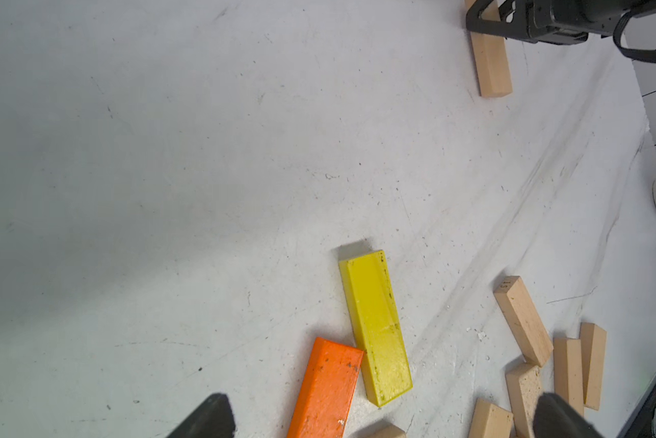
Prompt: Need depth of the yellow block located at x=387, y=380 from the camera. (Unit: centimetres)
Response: Approximately 22.0 centimetres

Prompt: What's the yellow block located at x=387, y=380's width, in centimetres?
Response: Approximately 3.1 centimetres

